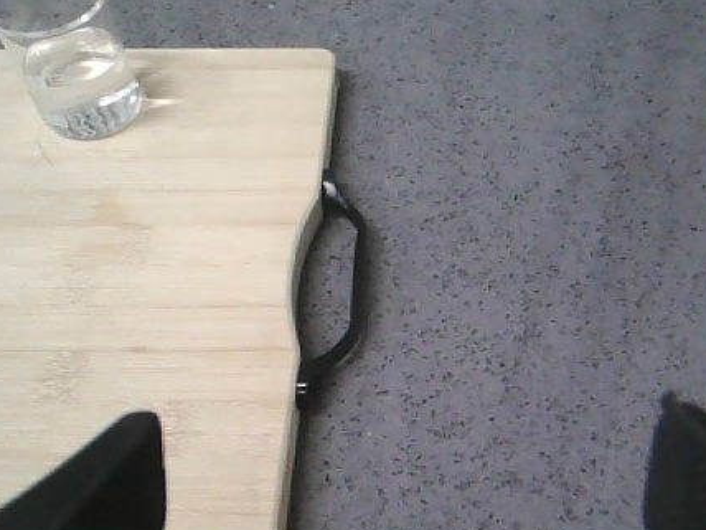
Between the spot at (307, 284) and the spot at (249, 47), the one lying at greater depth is the spot at (249, 47).
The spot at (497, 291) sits 330 mm from the camera.
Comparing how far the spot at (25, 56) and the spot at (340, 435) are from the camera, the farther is the spot at (25, 56).
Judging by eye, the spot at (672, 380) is 298 mm from the camera.
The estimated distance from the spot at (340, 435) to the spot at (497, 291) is 88 mm.
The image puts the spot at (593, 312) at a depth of 320 mm.
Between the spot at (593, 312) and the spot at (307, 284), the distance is 118 mm.
